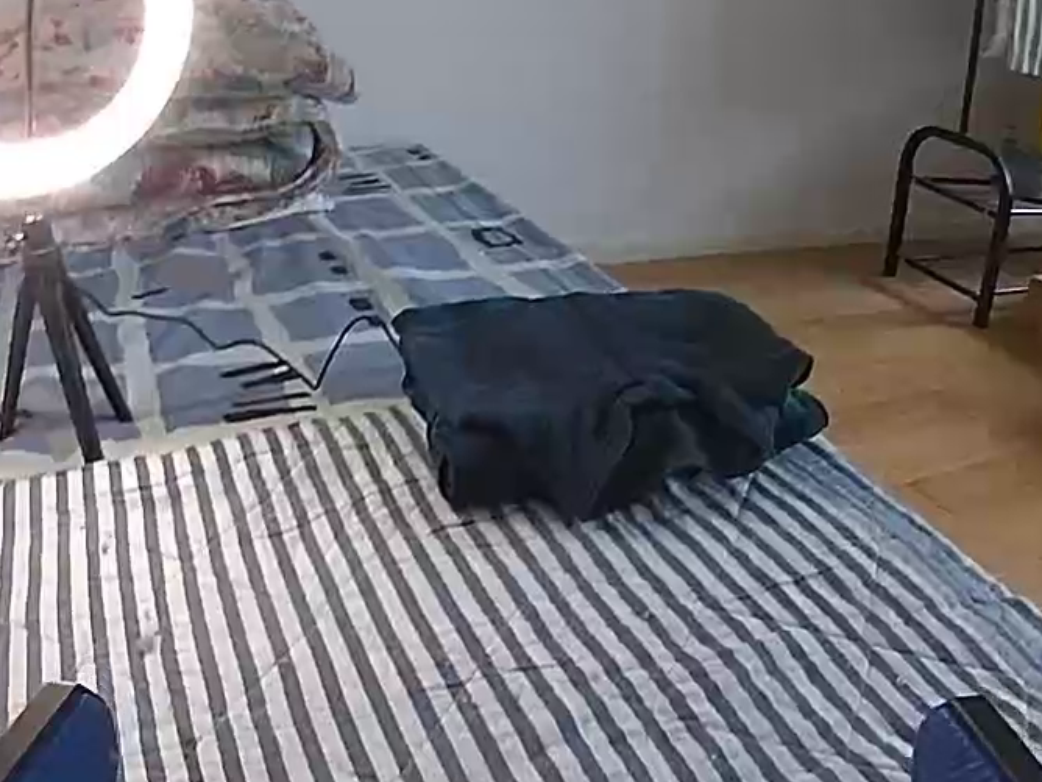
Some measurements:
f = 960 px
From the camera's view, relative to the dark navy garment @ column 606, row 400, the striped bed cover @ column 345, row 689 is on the left.
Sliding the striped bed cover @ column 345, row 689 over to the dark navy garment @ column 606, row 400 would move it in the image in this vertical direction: up.
